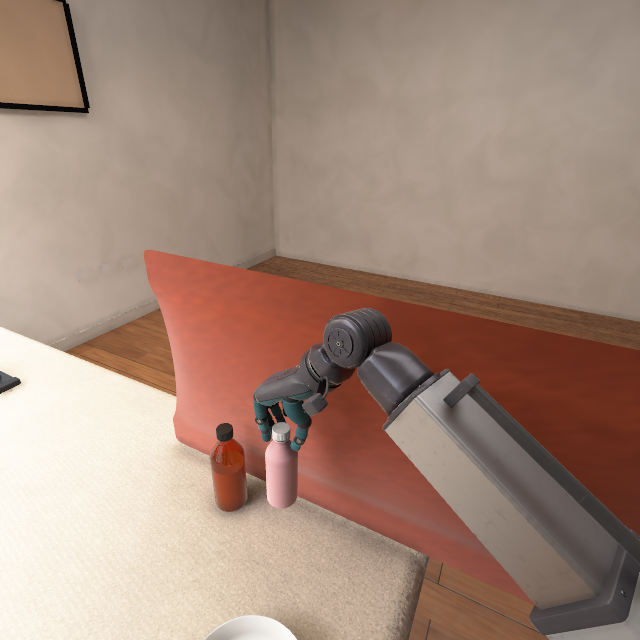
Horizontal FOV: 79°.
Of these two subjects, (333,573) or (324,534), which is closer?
(333,573)

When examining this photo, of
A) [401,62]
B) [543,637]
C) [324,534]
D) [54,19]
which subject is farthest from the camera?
[401,62]

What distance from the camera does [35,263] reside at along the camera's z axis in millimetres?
2508

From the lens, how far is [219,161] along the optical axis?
379.6cm

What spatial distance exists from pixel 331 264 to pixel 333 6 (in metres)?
2.538

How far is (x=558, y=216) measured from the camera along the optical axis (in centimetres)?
350.7

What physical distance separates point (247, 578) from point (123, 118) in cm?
316.1

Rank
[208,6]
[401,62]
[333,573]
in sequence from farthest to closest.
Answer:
[401,62]
[208,6]
[333,573]

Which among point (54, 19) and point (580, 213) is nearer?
point (54, 19)

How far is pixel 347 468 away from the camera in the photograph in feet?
2.327

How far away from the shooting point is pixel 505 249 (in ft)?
12.495

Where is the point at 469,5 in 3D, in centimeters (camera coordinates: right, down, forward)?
(124.7, -262.3, 322.3)

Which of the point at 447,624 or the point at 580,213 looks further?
the point at 580,213

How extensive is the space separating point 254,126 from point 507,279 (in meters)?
3.097

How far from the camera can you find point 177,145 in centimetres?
330.5

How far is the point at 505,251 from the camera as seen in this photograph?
3.815 metres

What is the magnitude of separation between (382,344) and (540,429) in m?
0.254

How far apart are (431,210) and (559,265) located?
1.314 meters

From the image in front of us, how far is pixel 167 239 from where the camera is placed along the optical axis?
343.2 cm

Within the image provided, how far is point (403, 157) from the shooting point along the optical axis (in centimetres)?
390.8

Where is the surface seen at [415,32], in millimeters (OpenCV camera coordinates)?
(856, -2576, 3463)

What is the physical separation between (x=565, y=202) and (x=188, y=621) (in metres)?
4.006

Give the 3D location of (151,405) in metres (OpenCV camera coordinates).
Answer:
(-0.484, 0.246, 1.111)
